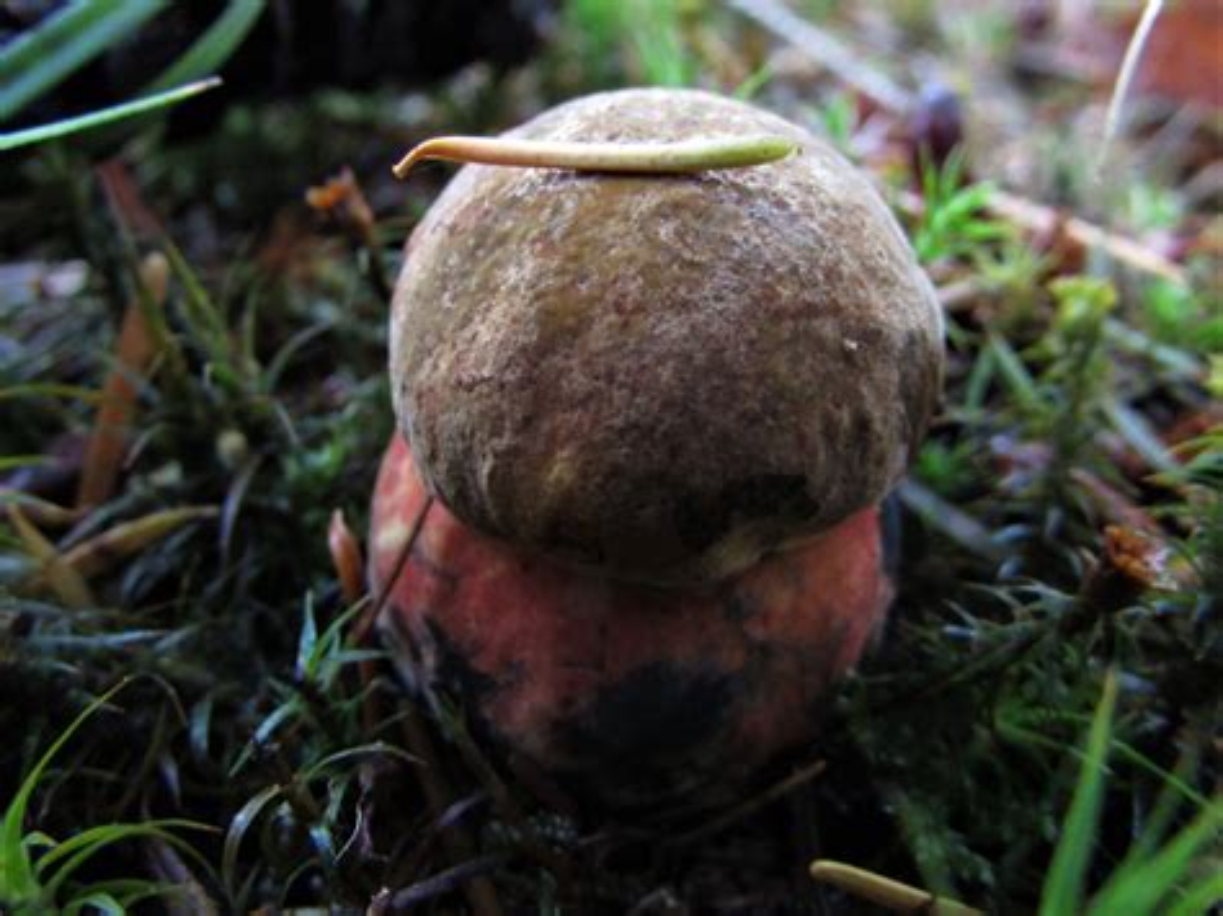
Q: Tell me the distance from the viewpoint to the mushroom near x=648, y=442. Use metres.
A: 0.068
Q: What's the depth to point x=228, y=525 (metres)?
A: 0.094
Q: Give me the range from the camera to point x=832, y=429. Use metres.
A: 0.071
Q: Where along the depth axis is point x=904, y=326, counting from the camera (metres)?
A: 0.074
